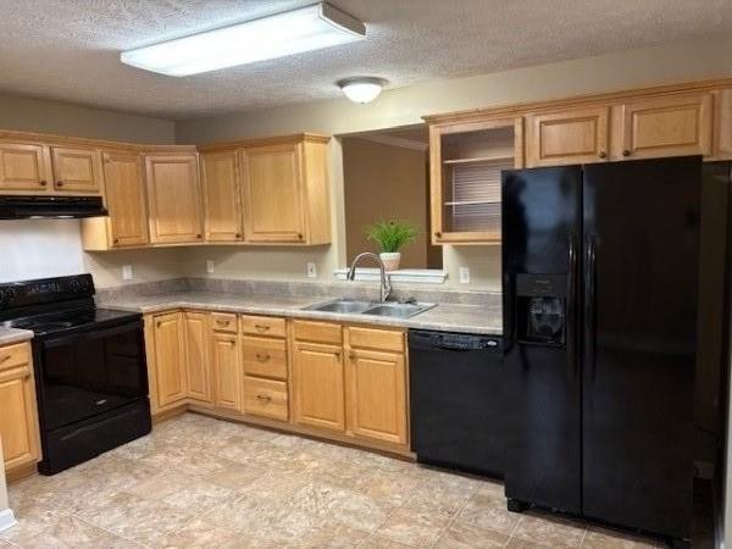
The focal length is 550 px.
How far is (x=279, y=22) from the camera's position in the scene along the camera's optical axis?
7.77 feet

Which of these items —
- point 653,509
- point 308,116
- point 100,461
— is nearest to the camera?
point 653,509

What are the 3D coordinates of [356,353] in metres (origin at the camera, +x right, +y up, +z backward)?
(-0.06, -0.50, -3.44)

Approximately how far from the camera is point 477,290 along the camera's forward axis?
365 centimetres

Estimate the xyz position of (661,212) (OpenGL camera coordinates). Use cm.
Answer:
(125, 26, -231)

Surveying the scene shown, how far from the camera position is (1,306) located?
3619 millimetres

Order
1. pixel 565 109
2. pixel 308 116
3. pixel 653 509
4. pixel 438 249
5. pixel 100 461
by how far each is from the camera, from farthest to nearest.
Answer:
pixel 438 249 → pixel 308 116 → pixel 100 461 → pixel 565 109 → pixel 653 509

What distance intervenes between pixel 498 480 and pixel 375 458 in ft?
2.58

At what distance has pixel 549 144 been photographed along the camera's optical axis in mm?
2992

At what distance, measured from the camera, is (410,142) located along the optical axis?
6.64 metres

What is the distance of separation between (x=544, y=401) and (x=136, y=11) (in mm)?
2525

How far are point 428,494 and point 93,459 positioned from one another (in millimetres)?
2199

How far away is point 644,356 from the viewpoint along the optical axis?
2395 mm

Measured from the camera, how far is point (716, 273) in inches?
119

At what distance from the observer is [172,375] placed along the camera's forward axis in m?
4.15

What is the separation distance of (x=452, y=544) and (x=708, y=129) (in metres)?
2.33

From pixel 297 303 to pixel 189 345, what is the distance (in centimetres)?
93

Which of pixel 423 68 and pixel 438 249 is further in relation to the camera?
pixel 438 249

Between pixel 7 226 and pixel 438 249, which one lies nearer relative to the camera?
pixel 7 226

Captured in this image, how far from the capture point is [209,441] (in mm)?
3814

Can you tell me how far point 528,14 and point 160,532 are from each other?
3.03m

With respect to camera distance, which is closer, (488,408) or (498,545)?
(498,545)

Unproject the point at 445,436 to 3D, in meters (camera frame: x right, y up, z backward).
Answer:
(0.46, -0.94, -3.17)
